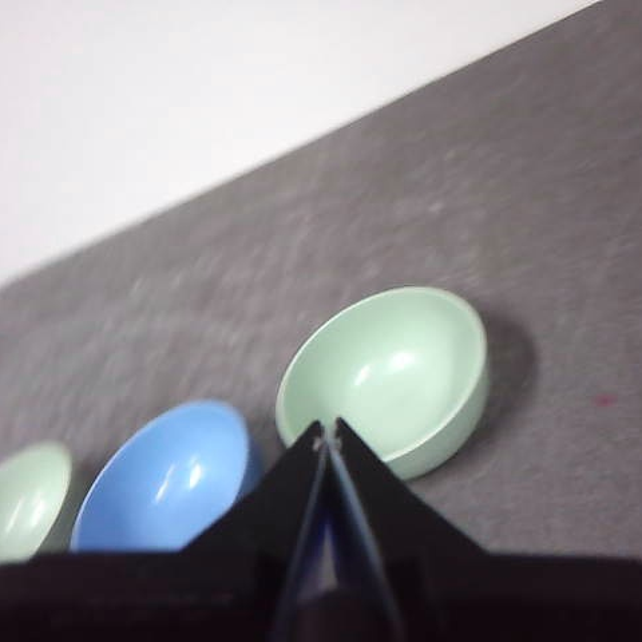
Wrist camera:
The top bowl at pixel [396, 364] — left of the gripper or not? no
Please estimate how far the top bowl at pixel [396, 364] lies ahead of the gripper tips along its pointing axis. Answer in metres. 0.270m
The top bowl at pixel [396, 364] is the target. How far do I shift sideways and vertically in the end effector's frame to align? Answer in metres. 0.049m to the right, 0.112m down
